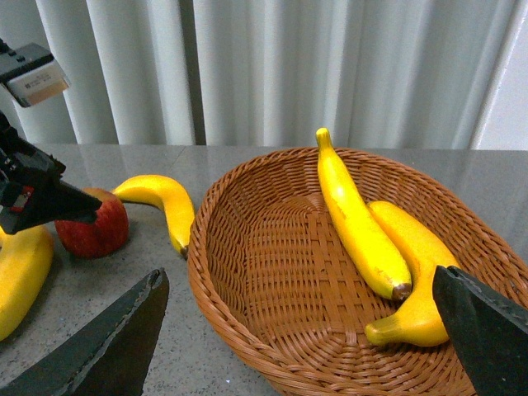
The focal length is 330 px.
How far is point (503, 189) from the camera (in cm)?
50.1
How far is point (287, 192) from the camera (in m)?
0.43
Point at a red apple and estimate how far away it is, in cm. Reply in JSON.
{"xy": [87, 239], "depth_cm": 32.8}
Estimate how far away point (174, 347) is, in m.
0.26
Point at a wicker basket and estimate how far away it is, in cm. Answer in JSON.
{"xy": [277, 286], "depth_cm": 29.8}
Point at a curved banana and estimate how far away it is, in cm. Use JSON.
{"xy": [160, 191], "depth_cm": 40.7}
